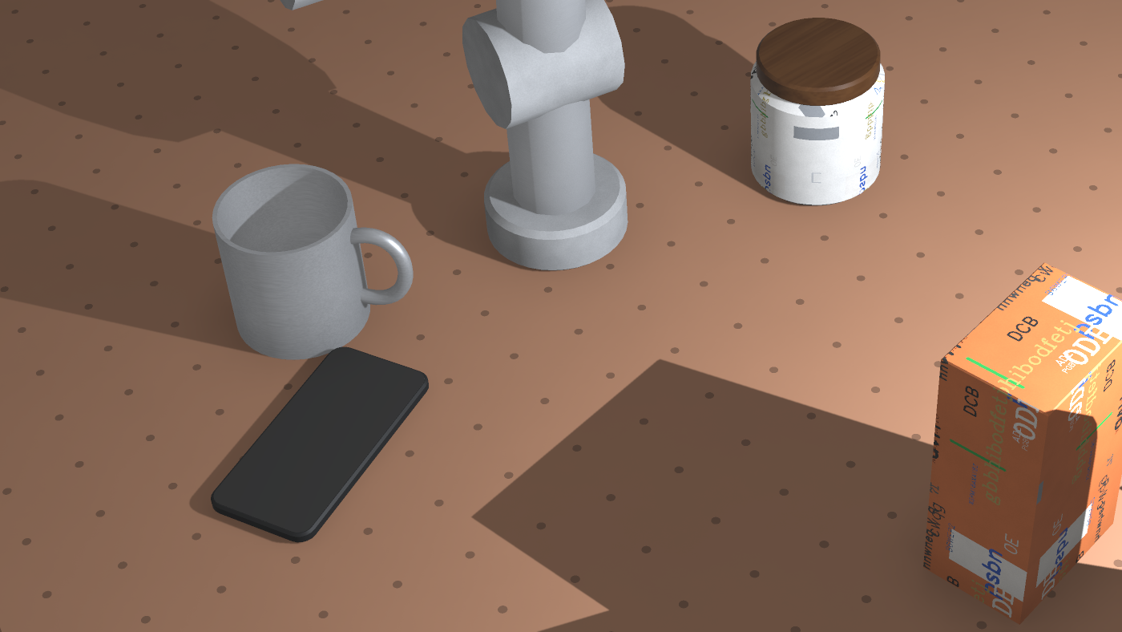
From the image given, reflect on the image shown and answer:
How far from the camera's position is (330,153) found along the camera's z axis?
151.0cm

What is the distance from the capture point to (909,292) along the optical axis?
136.4cm

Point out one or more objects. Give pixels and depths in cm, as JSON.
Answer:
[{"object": "mug", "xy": [305, 281], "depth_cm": 131.1}, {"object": "phone", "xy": [320, 444], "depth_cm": 128.7}]

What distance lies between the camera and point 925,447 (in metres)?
1.26

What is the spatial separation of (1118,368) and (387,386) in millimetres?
461

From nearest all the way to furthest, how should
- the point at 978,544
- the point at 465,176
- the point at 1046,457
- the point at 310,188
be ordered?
the point at 1046,457 < the point at 978,544 < the point at 310,188 < the point at 465,176

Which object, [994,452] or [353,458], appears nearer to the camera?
[994,452]

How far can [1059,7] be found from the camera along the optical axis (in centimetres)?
158.2

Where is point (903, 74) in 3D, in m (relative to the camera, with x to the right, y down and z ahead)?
(0.252, -0.178, 1.535)

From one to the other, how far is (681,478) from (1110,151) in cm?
42.4

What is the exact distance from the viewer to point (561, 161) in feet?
4.46

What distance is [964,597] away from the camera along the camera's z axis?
1.18m

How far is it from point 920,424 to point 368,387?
346 millimetres

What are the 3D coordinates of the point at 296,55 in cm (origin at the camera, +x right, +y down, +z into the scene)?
(-20.3, -20.0, 160.0)

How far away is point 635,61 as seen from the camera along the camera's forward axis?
1.57 metres

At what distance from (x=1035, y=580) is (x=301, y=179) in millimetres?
535

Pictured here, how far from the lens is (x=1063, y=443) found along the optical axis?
108.2 centimetres

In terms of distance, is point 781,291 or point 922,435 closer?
point 922,435
